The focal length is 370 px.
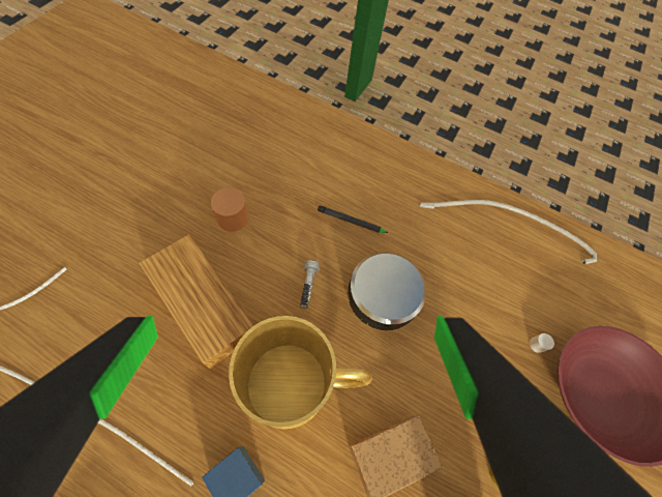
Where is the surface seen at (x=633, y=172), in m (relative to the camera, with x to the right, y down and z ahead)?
(1.441, -0.362, 1.782)

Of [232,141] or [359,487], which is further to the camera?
[232,141]

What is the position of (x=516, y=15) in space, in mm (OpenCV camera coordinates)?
(1133, -1424, 2284)

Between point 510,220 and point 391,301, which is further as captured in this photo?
point 510,220

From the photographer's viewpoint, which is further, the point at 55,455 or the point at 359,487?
the point at 359,487

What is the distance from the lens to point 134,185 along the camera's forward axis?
482 mm

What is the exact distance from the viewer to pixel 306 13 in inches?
83.65

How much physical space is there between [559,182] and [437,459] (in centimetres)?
174.0

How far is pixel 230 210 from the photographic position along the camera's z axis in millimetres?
434

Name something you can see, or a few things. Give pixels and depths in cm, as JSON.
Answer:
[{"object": "box", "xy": [394, 458], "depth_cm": 34.3}, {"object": "pen", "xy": [351, 220], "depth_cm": 47.7}, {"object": "bolt", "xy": [308, 282], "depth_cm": 42.7}, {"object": "cylinder", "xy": [230, 209], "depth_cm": 43.5}, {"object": "can", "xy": [386, 291], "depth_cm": 40.7}, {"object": "cube", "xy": [234, 475], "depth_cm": 32.0}]

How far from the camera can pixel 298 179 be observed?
507 mm

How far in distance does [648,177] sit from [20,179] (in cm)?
231.4

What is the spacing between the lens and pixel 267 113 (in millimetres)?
556

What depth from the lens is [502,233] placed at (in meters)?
0.49

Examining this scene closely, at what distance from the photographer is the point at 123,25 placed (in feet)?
2.03

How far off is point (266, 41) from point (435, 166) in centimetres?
182.1

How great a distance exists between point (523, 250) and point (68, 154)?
2.004 feet

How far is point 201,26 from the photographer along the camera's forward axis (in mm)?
2005
